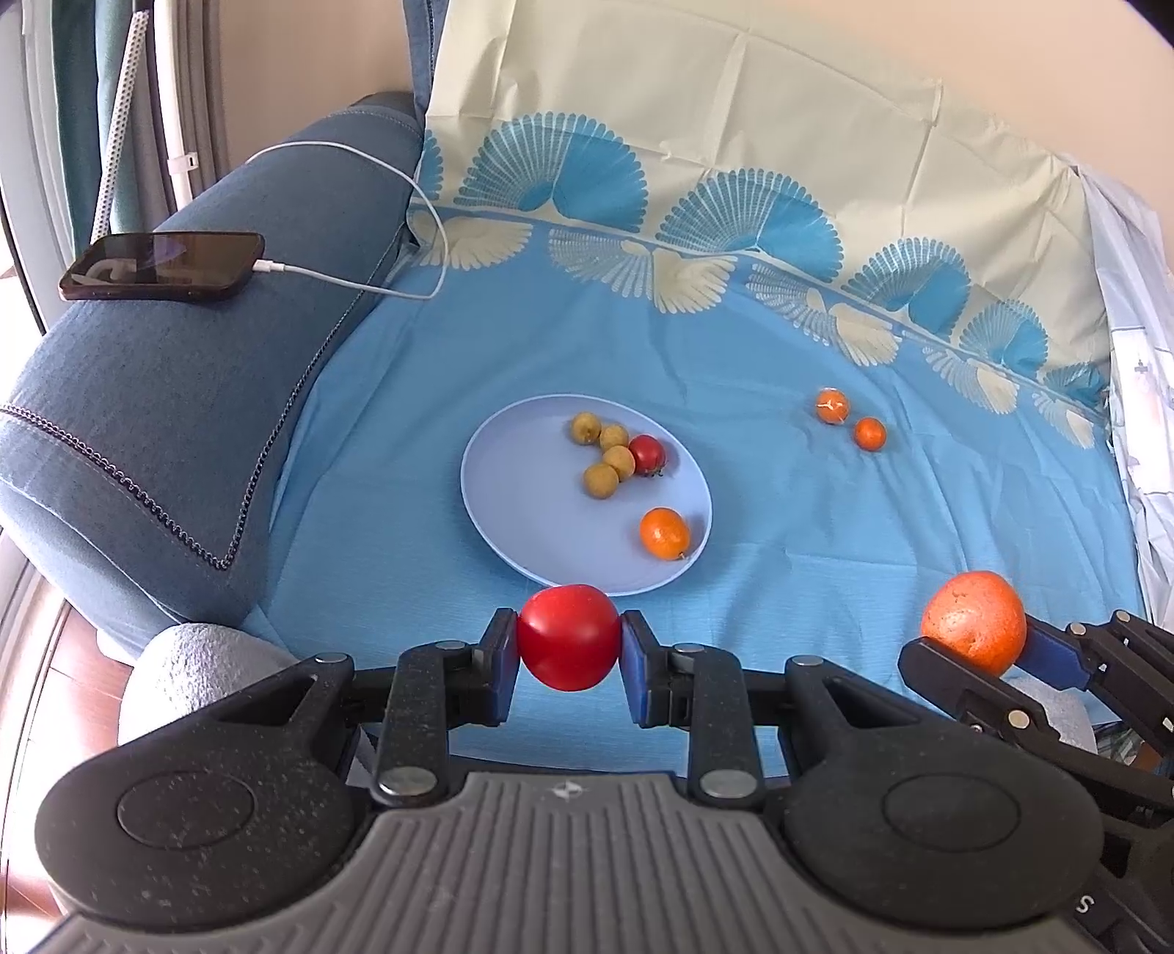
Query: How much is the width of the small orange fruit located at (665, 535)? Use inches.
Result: 1.5
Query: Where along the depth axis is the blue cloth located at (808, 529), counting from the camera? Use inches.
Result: 17.8
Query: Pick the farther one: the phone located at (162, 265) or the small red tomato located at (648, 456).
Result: small red tomato
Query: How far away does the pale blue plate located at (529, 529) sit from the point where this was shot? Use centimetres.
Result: 39.8
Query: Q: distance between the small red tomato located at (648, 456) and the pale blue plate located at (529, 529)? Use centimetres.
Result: 11.9
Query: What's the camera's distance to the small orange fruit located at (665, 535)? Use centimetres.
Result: 39.0
